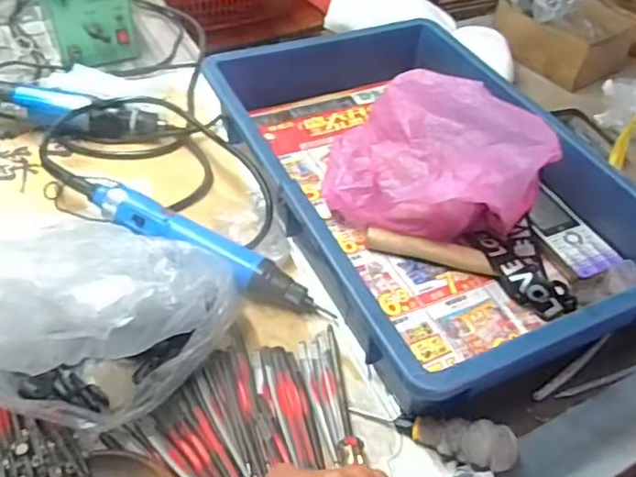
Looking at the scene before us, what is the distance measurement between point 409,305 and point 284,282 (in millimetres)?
107

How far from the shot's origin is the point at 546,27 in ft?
2.557

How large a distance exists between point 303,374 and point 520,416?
0.541ft

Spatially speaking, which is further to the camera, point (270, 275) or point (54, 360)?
point (270, 275)

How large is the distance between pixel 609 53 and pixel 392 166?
1.423ft

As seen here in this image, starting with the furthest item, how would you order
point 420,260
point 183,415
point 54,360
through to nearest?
point 420,260
point 183,415
point 54,360

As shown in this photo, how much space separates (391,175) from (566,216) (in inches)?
7.56

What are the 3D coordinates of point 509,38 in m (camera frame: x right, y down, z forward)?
(0.252, -0.263, 0.818)

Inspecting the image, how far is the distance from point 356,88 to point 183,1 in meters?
0.398

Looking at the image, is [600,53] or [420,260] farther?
[600,53]

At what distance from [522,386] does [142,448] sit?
28.0 cm

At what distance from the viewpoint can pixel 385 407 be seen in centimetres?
46.1

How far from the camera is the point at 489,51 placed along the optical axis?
2.592ft

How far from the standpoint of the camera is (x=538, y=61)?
80.2cm

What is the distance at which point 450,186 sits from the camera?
1.654 ft

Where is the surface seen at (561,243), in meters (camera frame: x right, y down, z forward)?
(0.222, 0.005, 0.566)

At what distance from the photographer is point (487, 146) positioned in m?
0.530

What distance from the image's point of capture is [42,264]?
14.16 inches

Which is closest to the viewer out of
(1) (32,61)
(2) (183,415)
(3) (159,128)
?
(2) (183,415)

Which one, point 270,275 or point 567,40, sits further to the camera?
point 567,40

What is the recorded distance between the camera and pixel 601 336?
506 millimetres

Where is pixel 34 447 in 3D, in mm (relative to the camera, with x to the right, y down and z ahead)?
(-185, 136, 404)

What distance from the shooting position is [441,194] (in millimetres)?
508
